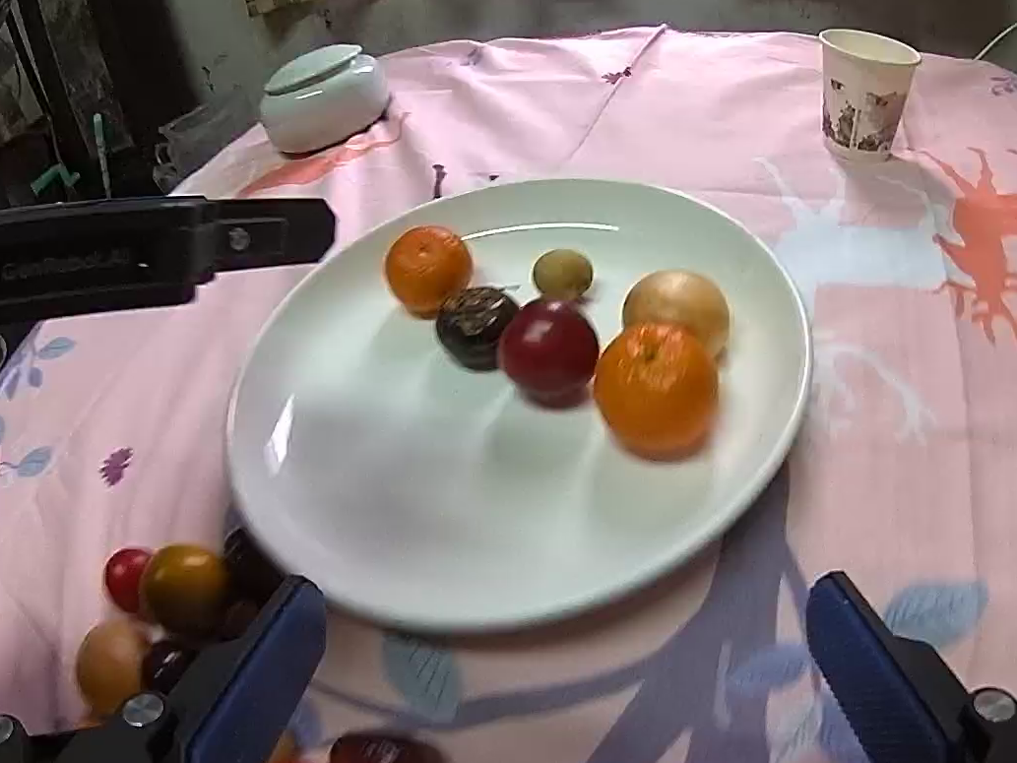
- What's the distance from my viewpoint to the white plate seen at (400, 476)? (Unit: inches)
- approx. 9.6 inches
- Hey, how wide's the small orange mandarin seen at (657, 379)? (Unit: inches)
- approx. 1.8 inches
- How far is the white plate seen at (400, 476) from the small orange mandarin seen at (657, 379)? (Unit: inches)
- approx. 4.5 inches
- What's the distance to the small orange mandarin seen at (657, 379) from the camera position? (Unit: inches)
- approx. 8.1 inches
